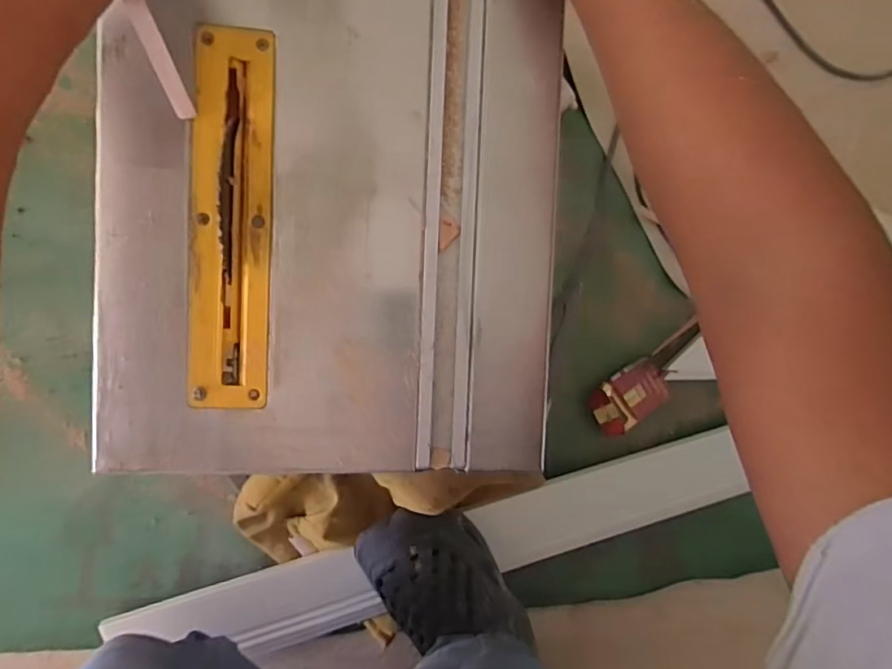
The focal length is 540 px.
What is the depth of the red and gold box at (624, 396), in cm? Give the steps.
Edge pixels: (597, 423), (663, 371)
Actual span ≈ 10.5 cm
Span in the image = √((663 - 597)² + (423 - 371)²) = 84 px
Depth = focal length × actual span / span in the image = 540 × 10.5 / 84 = 67.5 cm
